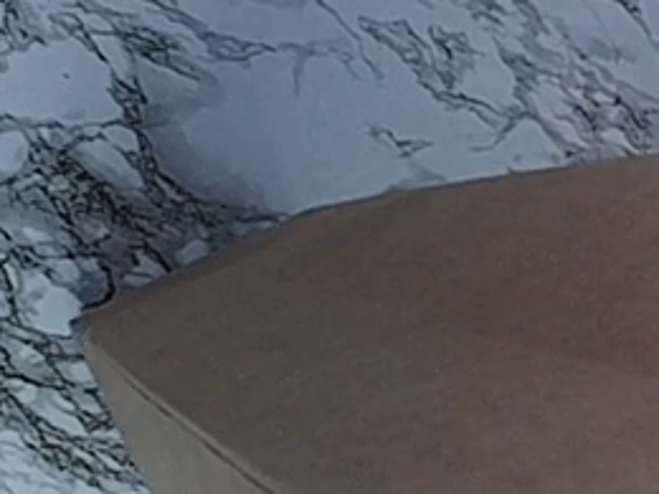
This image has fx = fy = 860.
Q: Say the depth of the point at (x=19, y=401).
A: about 0.352 m
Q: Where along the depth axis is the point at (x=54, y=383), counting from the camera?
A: about 0.359 m
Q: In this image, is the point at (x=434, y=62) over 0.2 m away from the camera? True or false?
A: true
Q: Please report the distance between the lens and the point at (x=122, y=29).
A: about 0.380 m
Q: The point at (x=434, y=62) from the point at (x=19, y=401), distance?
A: about 0.268 m
